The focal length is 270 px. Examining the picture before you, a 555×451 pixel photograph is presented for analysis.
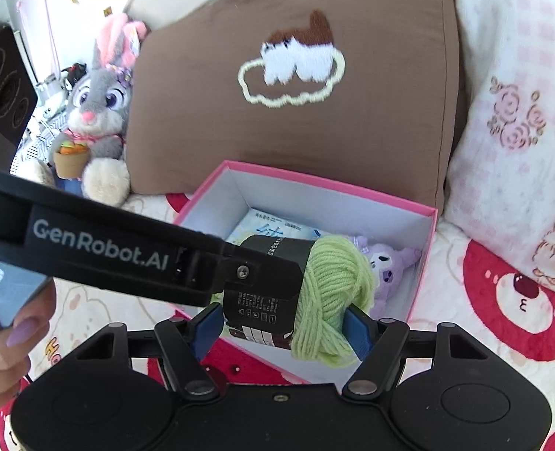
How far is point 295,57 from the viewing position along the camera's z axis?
28.3cm

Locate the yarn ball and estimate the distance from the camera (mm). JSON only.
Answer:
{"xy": [330, 296], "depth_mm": 116}

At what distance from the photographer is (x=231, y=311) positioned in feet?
0.437

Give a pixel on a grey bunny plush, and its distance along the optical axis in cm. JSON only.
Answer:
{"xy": [94, 111], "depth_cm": 48.5}

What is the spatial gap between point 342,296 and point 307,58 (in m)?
0.275

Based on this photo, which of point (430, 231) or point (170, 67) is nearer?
point (430, 231)

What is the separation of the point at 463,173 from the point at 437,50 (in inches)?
6.22

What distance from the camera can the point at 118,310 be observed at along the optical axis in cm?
39.5

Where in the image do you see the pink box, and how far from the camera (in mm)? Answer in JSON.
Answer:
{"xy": [319, 181], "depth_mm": 318}

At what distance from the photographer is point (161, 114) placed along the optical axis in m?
0.449

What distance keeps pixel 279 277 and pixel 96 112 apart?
2.043ft

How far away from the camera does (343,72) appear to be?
10.30 inches

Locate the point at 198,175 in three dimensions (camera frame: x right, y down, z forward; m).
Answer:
(-0.137, -0.088, 0.465)

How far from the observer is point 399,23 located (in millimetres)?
208

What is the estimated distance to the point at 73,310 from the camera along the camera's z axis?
0.411 m

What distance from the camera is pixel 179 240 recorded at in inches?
2.55

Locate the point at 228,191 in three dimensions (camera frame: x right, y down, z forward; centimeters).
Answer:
(-7.2, -5.1, 40.5)

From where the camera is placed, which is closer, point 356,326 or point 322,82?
point 356,326

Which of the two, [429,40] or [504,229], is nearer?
[429,40]

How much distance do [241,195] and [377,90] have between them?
259 millimetres
